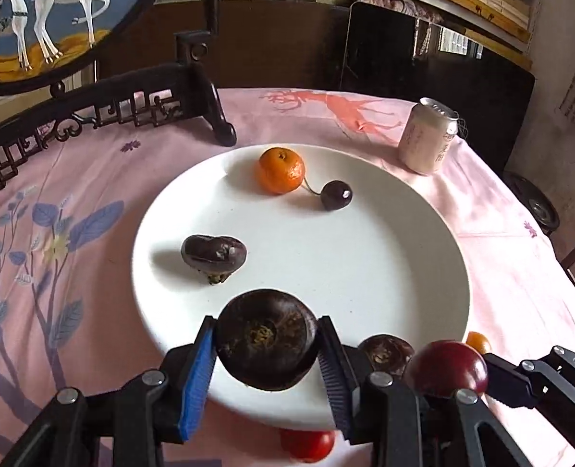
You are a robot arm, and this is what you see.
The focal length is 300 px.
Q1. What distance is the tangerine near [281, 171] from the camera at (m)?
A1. Its depth is about 0.259 meters.

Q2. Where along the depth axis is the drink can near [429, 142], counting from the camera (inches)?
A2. It's roughly 12.8 inches from the lens.

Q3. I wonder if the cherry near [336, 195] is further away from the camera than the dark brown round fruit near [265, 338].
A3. yes

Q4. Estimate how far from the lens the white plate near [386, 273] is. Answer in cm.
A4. Roughly 23.4 centimeters.

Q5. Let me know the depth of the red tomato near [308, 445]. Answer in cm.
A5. I'd say 12.7 centimeters.

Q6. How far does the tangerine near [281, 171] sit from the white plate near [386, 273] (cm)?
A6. Somewhere around 12.7 centimeters.

